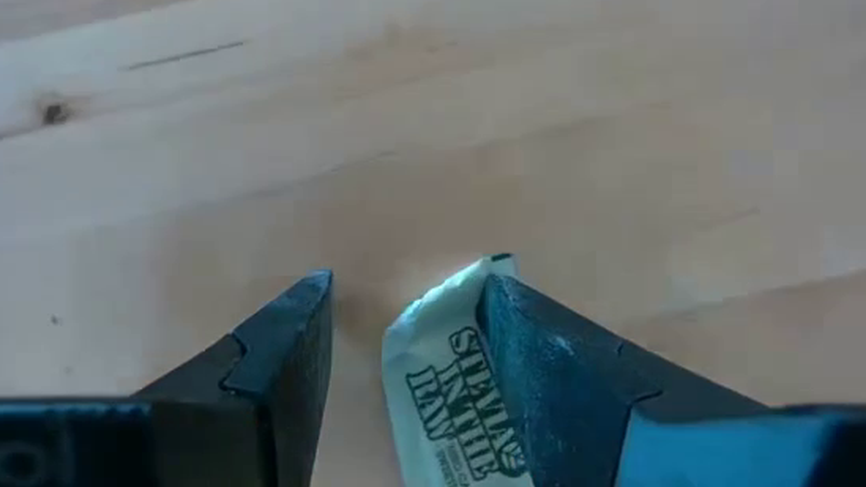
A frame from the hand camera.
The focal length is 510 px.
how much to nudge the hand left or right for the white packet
right: 0.6 centimeters
